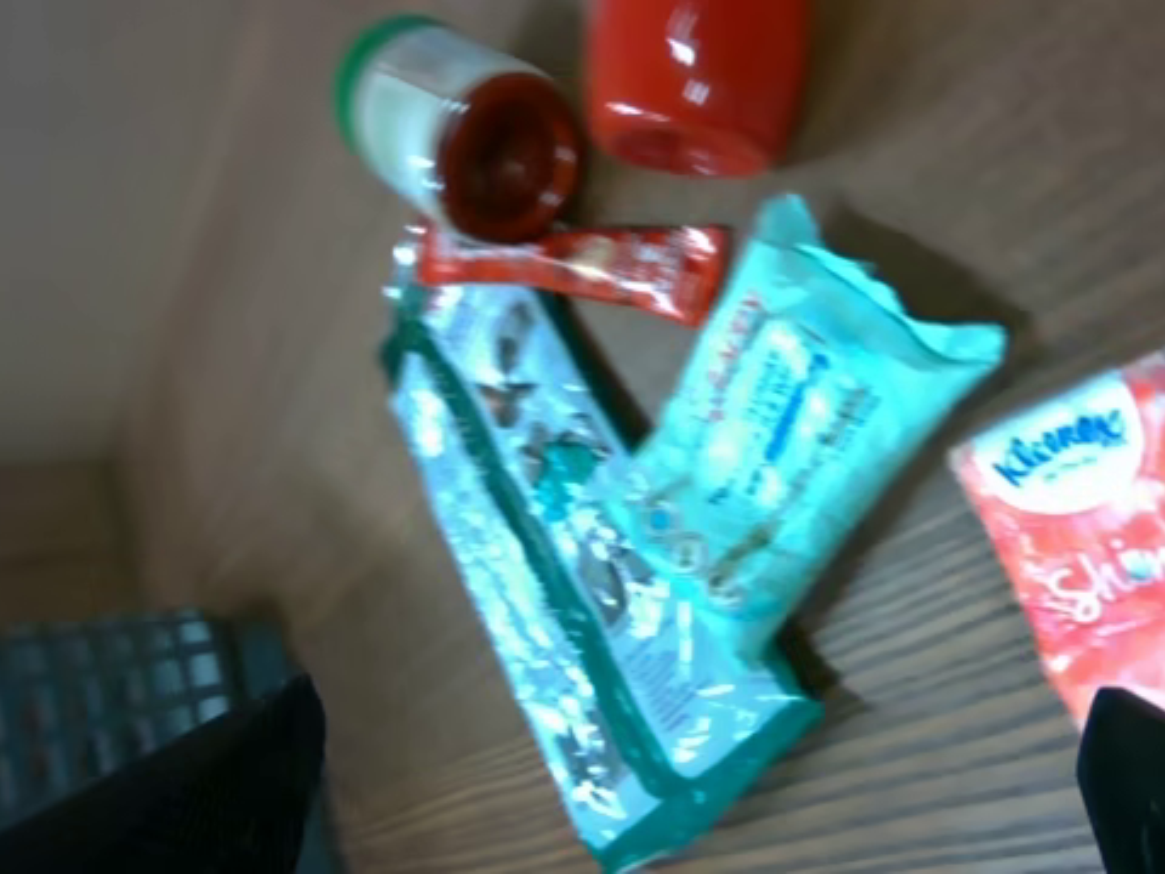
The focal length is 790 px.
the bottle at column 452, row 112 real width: 6 cm
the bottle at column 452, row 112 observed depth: 26 cm
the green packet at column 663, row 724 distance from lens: 27 cm
